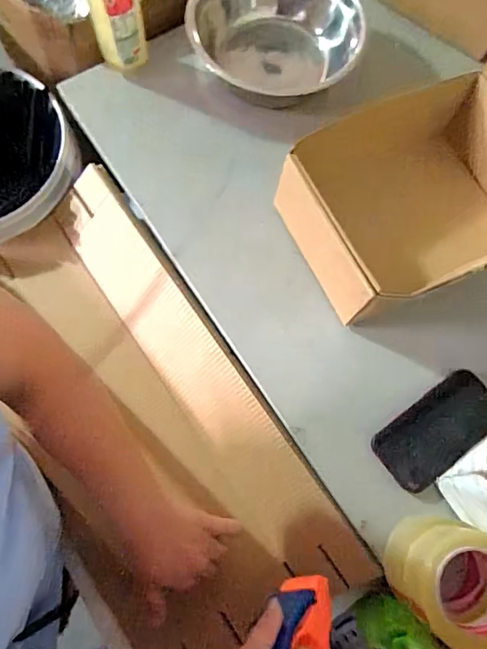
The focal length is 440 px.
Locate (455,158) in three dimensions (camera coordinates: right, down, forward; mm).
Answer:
(279, -215, 602)

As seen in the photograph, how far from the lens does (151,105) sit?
684 mm

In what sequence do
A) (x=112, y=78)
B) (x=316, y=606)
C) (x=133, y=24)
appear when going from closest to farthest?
(x=316, y=606), (x=133, y=24), (x=112, y=78)

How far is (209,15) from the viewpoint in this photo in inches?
27.43

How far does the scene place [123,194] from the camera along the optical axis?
645 millimetres

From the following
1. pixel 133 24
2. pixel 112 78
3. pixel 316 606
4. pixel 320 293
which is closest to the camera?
pixel 316 606

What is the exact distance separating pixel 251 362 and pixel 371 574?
0.283 meters

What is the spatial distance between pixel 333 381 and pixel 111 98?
540 mm

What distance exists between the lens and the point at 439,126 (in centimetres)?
59.4

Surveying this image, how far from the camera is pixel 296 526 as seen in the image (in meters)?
0.525

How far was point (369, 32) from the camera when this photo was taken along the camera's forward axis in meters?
0.746

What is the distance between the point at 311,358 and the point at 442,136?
0.340m

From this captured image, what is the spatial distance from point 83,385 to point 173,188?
369mm

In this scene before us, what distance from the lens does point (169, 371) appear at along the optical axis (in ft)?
1.954

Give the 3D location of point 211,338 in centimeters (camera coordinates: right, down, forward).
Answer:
(-4.3, 2.2, 57.5)

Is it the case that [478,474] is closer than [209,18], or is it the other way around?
[478,474]

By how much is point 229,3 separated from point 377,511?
748 mm

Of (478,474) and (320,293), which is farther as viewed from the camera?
(320,293)

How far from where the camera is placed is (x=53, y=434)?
0.388 meters

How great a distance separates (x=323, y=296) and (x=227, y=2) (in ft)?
1.579

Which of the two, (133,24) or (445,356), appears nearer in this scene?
(445,356)

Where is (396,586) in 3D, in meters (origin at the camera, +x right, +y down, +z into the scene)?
(0.164, 0.284, 0.456)

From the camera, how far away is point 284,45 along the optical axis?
72.6cm
